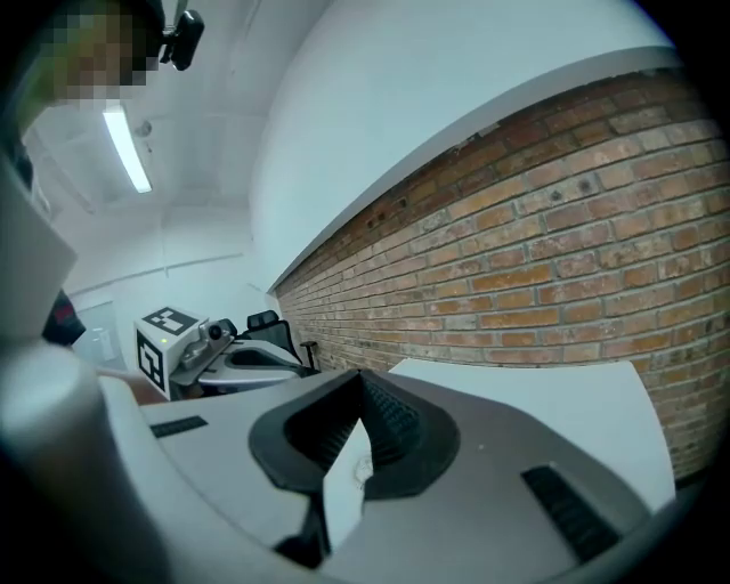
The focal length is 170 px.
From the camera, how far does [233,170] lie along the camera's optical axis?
1.78 metres

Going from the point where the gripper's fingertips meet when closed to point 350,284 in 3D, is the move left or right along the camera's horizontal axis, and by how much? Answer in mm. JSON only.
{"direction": "left", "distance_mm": 69}

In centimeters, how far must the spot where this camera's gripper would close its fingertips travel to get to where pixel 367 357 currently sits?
94.0

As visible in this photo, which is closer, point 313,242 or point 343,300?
point 313,242

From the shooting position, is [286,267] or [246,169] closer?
[286,267]

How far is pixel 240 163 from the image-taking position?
5.646 ft

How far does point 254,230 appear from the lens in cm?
226.0

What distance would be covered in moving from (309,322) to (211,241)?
2154 millimetres

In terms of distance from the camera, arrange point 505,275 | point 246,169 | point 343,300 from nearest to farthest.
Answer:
point 505,275, point 343,300, point 246,169

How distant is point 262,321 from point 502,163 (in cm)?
212.7

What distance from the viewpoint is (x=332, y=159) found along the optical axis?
0.64 meters

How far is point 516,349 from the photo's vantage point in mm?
398

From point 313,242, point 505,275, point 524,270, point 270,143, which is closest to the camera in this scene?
point 524,270

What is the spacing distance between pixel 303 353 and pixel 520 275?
1.86 metres

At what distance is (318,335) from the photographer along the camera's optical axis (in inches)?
58.23

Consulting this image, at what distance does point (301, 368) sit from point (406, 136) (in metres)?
0.57

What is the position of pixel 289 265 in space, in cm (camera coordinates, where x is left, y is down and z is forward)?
(58.3, -16.4, 127.5)

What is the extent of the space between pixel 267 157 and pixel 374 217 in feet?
5.00

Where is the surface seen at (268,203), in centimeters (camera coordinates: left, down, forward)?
(94.8, -82.0, 149.5)

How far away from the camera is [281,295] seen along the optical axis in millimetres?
2265

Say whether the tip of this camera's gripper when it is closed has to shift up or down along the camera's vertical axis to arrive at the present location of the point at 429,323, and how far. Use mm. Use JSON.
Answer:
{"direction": "down", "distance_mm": 87}

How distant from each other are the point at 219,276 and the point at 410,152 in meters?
2.86

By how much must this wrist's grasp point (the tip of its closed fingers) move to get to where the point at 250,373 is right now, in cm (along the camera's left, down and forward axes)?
(10.5, 3.3, 3.5)

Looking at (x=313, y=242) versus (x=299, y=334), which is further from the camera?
(x=299, y=334)

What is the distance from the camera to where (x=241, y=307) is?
2251 millimetres

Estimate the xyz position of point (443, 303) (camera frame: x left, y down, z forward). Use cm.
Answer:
(-27.3, 6.1, 56.8)

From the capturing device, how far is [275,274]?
166.6 cm
